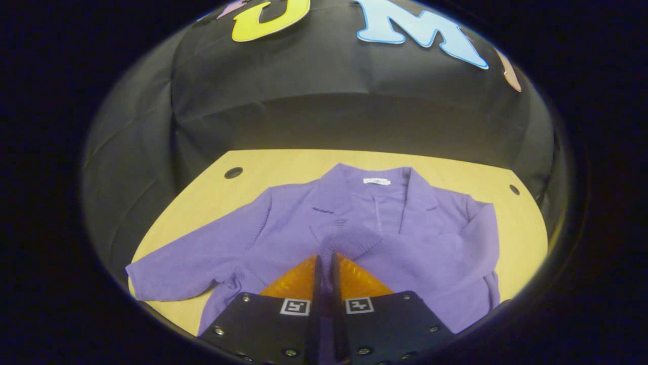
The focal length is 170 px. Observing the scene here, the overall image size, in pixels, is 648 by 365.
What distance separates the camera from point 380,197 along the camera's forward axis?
0.271m

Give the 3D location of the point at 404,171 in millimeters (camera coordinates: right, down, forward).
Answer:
(159, -35, 298)

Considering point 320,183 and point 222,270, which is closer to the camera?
point 222,270

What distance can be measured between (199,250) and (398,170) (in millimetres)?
403

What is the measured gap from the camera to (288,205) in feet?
0.870

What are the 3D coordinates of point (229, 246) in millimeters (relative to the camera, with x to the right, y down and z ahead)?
(-142, 100, 198)

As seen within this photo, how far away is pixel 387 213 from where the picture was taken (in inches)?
9.65

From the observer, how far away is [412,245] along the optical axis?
0.594ft

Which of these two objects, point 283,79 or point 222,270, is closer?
point 222,270

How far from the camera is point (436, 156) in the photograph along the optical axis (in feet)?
1.237

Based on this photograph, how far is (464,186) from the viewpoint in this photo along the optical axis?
270 millimetres

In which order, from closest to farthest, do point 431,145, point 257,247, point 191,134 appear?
point 257,247 < point 431,145 < point 191,134

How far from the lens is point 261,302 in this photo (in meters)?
0.060

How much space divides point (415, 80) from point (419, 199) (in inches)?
11.97

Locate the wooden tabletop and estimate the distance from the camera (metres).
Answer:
[283, 162], 0.399 metres

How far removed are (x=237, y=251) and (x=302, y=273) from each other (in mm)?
142

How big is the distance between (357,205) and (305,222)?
0.090 m

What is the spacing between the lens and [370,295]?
75mm
